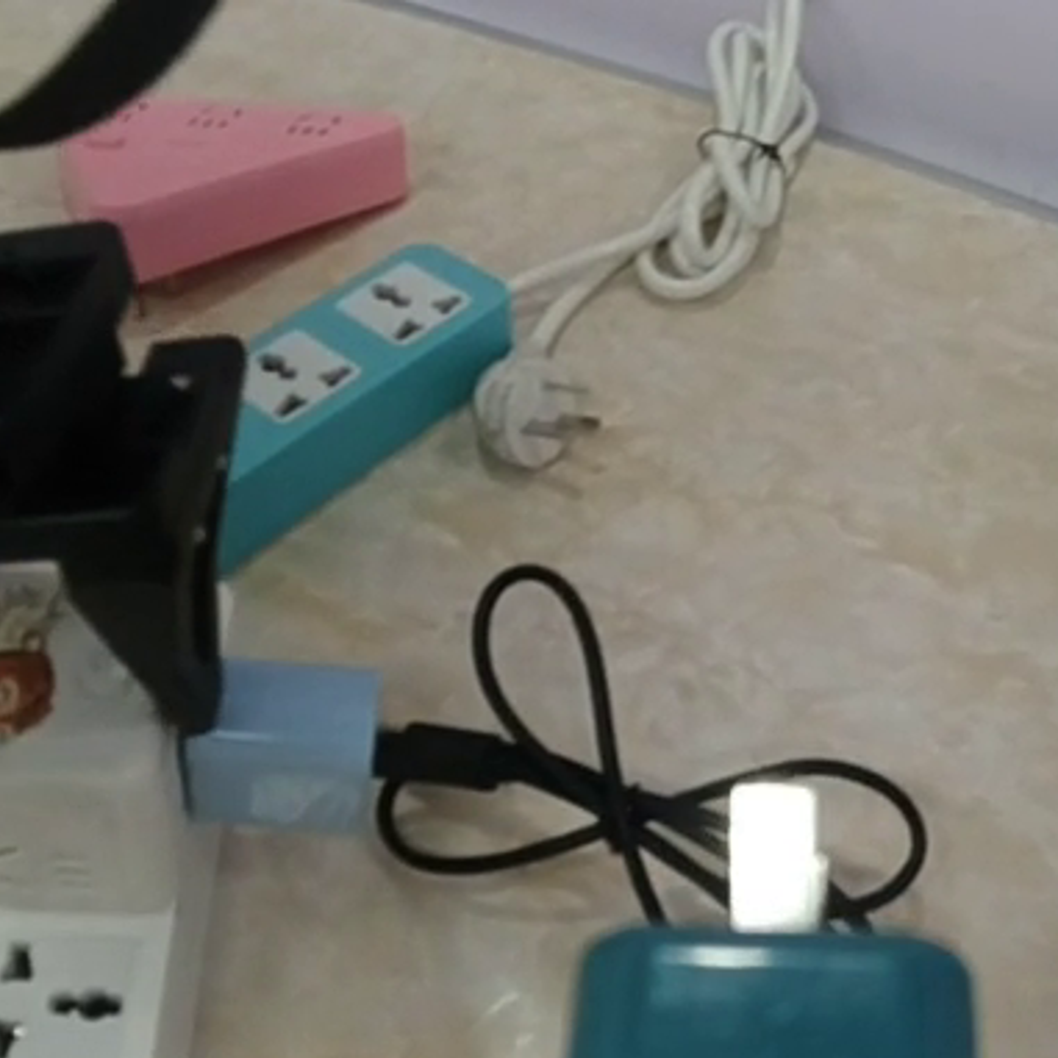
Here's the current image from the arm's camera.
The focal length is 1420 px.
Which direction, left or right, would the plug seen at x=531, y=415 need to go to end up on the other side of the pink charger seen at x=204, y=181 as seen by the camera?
left
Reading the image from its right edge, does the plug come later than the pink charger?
no
